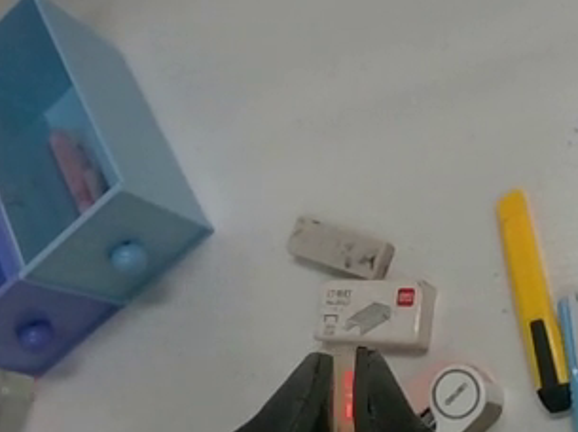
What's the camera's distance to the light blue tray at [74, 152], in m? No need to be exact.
0.49 metres
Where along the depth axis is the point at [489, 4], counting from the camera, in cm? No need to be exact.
38 centimetres
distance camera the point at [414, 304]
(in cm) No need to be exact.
34 centimetres
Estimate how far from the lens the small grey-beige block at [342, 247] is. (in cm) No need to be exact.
37 centimetres
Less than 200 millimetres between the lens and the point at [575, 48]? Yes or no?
no
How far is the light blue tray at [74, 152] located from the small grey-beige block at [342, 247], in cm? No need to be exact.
20 centimetres
